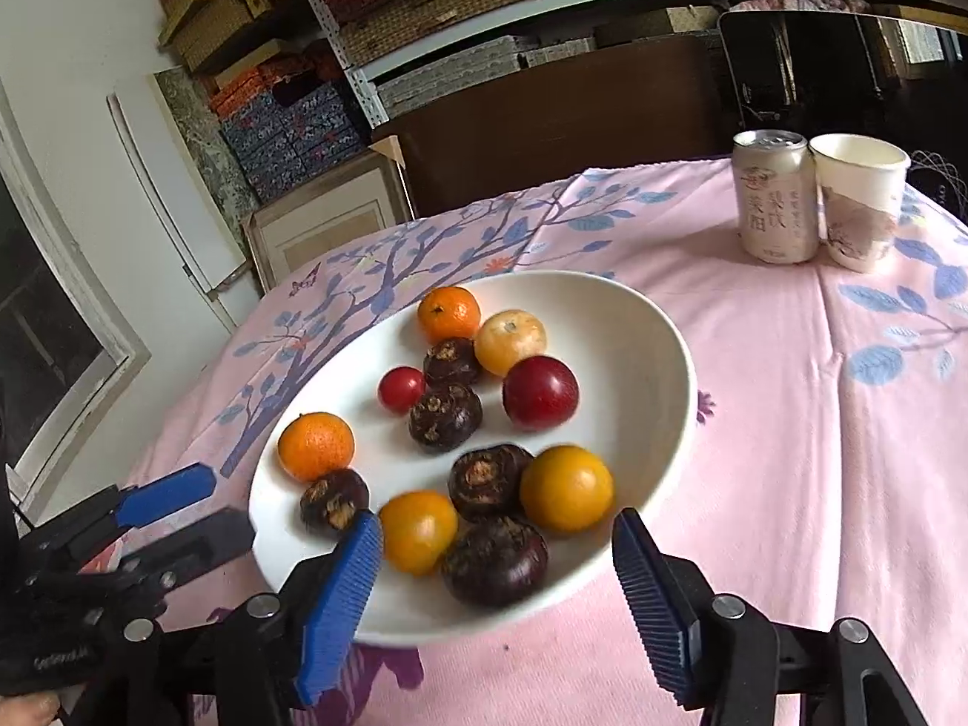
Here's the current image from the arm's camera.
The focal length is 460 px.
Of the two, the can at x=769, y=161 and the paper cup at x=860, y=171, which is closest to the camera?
The paper cup
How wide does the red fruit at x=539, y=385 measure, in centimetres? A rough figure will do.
Approximately 4 cm
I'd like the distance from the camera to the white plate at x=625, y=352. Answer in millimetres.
Approximately 246 mm
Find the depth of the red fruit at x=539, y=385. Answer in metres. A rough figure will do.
Approximately 0.22 m
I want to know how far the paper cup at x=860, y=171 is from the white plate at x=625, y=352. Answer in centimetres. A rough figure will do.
Approximately 20 cm
